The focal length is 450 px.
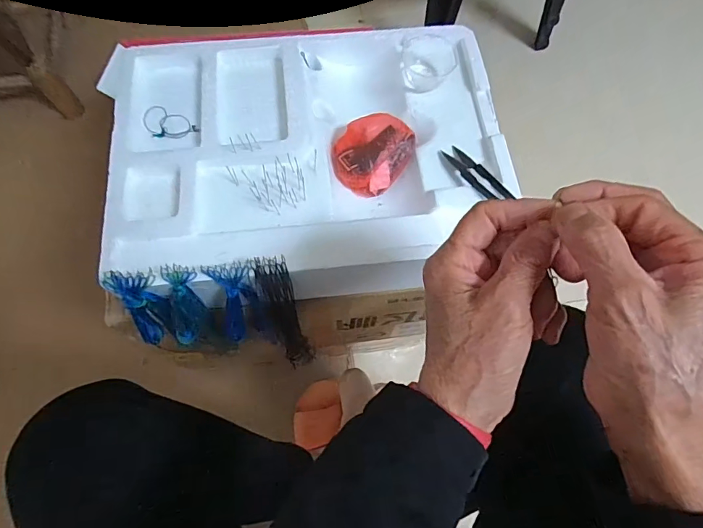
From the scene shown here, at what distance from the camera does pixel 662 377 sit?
0.606ft

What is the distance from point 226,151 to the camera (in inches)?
17.49

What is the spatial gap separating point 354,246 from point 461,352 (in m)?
0.205

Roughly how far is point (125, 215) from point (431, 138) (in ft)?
1.033

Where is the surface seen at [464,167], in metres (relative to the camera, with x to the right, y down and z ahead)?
(0.113, -0.096, 0.445)

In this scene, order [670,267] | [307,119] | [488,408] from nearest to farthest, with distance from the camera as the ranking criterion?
1. [670,267]
2. [488,408]
3. [307,119]

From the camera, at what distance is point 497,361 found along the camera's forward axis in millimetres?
218

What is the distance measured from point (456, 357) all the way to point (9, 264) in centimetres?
122.8

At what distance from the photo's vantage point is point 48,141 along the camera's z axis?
115.6cm

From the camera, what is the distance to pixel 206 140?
45.2 centimetres

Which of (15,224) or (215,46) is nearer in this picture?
(215,46)

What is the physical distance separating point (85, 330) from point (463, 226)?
1.226 m

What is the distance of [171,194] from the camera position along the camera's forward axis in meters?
0.449

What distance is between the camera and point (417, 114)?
0.480m

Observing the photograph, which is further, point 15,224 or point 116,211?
point 15,224

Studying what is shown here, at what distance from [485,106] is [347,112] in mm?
151

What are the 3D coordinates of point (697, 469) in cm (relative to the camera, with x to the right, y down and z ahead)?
(14.6, 8.7, 18.9)

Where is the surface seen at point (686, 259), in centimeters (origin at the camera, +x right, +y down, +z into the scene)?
(14.6, -0.2, 19.5)

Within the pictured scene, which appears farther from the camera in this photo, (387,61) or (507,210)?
(387,61)

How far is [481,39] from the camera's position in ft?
3.669

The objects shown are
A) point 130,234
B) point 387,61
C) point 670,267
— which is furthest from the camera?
point 387,61

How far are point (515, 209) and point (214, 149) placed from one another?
31.6cm

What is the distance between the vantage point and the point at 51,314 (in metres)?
1.118
